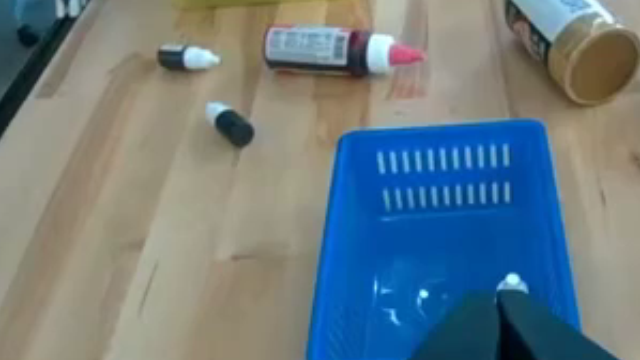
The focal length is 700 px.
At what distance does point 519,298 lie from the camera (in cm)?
9.8

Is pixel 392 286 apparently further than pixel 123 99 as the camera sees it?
No

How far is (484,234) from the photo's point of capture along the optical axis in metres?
0.39

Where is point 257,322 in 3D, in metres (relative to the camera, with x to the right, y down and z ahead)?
(-0.031, 0.076, 0.379)

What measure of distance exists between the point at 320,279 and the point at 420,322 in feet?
0.23

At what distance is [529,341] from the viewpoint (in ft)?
0.26

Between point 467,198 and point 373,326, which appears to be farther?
point 467,198

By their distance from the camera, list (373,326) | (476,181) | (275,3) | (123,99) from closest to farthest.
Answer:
(373,326), (476,181), (123,99), (275,3)

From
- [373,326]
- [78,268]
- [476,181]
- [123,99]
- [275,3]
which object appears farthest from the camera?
[275,3]

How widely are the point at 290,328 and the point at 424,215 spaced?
103 mm

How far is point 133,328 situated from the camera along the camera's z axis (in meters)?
0.39

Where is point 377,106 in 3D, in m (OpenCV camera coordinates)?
(0.043, -0.052, 0.500)

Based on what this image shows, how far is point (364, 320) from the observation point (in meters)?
0.36

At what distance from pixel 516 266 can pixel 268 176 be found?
17.7cm

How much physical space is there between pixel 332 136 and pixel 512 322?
0.40 metres

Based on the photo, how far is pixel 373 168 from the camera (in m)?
0.40

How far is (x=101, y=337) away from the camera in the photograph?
39.5cm

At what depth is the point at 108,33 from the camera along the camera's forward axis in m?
0.65

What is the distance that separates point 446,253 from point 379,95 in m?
0.16

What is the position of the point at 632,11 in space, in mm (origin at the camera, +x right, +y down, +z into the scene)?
(250, -136, 529)

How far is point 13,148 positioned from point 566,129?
0.39 metres

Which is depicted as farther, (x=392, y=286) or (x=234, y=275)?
(x=234, y=275)

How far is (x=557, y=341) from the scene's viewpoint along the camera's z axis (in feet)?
0.26
